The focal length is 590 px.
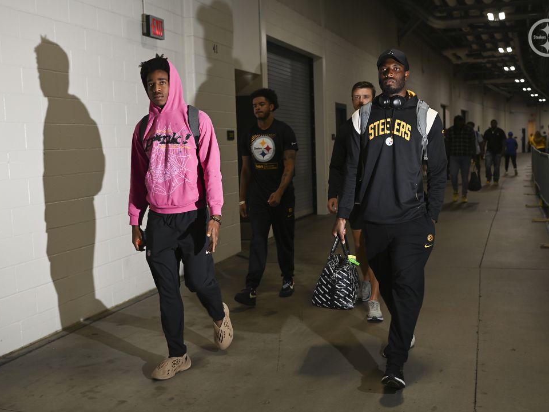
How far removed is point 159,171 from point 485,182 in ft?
56.8

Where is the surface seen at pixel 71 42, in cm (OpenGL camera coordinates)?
(-166, 133, -481)

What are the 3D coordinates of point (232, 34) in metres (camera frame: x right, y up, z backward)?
(-0.56, 2.28, -7.81)

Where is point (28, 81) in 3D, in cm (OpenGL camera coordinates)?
(-181, 92, -433)

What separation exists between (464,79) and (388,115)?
32204 mm

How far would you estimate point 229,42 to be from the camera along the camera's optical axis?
25.3 feet

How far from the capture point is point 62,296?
186 inches

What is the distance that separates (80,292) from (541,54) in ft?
21.2

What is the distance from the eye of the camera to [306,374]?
3.71m

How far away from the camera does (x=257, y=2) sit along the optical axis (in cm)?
860

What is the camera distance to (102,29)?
5200mm

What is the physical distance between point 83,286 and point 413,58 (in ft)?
59.8

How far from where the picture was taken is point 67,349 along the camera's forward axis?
4.31 m

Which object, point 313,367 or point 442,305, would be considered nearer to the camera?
point 313,367

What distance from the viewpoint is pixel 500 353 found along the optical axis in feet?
13.0

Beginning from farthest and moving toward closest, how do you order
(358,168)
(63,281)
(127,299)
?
1. (127,299)
2. (63,281)
3. (358,168)

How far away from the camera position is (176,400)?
3.36 m

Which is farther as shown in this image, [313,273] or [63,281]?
[313,273]

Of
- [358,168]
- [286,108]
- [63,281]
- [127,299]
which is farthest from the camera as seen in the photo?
[286,108]

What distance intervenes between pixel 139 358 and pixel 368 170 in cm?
206

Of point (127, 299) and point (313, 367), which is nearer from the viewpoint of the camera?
point (313, 367)

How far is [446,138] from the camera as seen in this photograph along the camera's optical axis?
42.3ft

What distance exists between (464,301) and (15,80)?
13.4 ft
